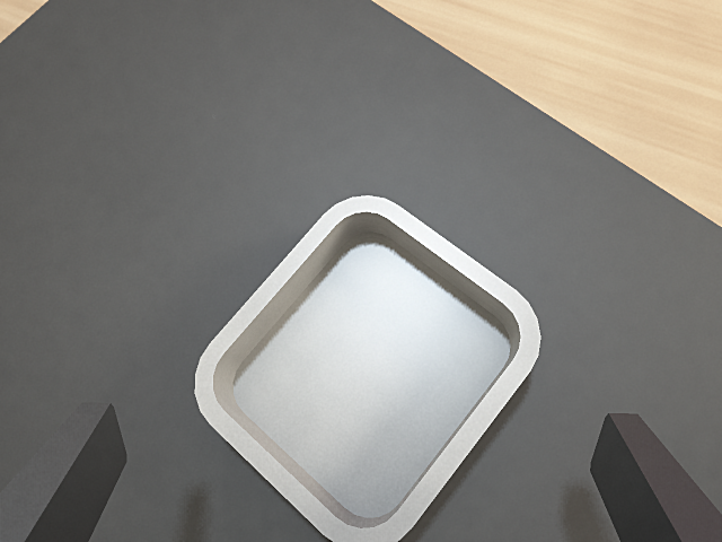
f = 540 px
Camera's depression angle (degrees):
72 degrees
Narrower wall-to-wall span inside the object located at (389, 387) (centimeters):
5.9 centimeters
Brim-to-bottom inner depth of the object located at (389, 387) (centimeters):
1.6 centimeters
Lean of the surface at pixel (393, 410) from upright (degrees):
90 degrees
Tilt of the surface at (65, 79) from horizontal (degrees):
0 degrees
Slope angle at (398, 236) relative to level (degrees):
89 degrees
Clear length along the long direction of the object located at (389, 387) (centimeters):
6.7 centimeters
